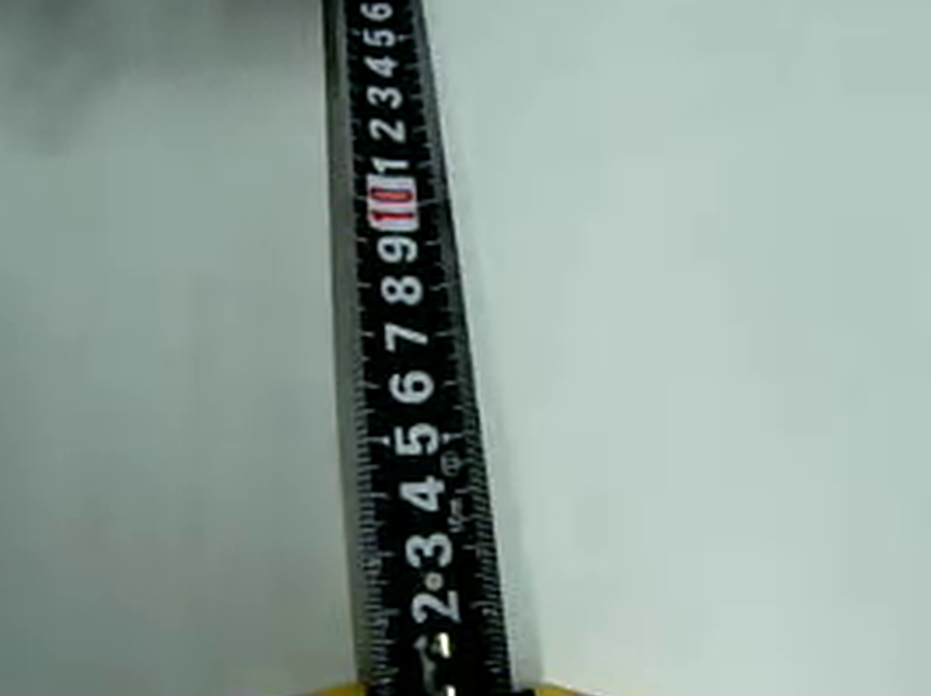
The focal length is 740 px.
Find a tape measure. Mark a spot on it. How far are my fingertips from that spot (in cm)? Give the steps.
Where the fingertips would meet: pixel (466, 658), depth ≈ 12.5 cm
Tape measure: pixel (428, 592), depth ≈ 11.4 cm
Ahead = object depth - fingertip depth = 11.4 - 12.5 = -1.1 cm
Right of the fingertips ≈ -0.7 cm
Down from the fingertips ≈ -1.8 cm
Distance = sqrt(ahead^2 + right^2 + down^2) = sqrt((-1.1)^2 + (-0.7)^2 + (-1.8)^2) = 2.2 cm
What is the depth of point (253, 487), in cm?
14.2
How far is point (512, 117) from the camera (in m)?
0.172
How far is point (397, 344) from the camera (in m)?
0.131
